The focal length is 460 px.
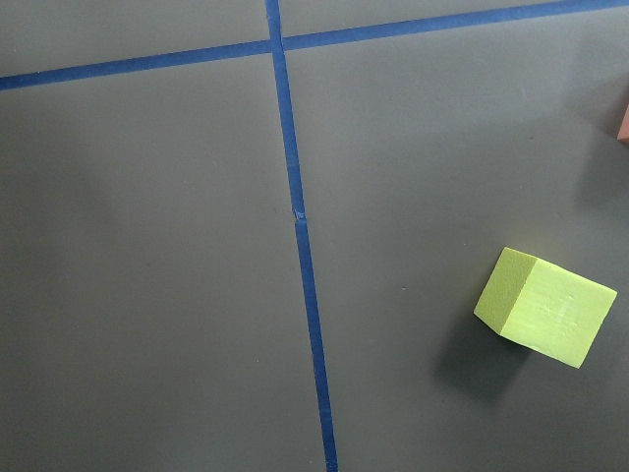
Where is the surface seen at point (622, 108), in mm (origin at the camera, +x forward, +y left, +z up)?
(354, -240, 101)

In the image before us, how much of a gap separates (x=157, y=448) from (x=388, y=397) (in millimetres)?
200

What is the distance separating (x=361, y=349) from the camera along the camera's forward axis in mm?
377

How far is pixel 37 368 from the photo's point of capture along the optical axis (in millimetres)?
379

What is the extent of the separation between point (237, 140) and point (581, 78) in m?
0.271

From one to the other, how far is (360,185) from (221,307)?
14.9cm

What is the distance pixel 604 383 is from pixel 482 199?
0.188 m

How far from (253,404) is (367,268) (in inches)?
5.83

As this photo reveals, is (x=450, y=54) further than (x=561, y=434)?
No

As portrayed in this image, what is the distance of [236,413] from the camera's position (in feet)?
1.255

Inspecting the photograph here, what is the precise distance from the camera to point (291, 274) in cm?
37.0

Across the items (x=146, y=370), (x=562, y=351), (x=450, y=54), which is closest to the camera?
(x=562, y=351)

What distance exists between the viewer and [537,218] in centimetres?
36.4

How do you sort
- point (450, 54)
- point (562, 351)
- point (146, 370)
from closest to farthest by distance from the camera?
point (562, 351) < point (450, 54) < point (146, 370)

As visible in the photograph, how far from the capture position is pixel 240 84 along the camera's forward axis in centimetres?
35.4

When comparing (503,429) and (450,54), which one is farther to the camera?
(503,429)

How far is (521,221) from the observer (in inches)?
14.35

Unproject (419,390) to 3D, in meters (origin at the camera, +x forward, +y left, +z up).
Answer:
(0.380, -0.087, -0.126)

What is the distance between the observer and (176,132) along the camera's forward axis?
0.358m

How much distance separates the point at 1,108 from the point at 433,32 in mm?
341

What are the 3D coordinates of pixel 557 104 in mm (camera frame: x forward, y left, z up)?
(354, -189, 104)

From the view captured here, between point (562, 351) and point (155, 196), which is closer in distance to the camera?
point (562, 351)

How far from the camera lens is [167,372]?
379 millimetres
